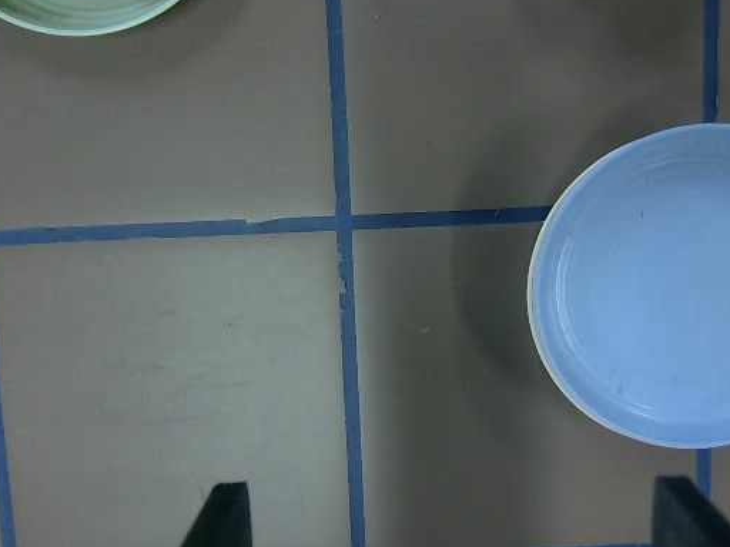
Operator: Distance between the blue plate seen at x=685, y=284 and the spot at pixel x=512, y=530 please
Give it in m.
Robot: 0.208 meters
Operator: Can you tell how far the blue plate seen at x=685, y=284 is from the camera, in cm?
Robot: 42.9 centimeters
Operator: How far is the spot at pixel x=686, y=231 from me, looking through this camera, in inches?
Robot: 16.6 inches
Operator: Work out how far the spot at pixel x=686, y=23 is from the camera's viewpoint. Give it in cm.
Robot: 41.4 centimeters
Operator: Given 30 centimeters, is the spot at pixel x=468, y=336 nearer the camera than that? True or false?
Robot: false
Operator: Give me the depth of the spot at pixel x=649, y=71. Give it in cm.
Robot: 41.9 centimeters
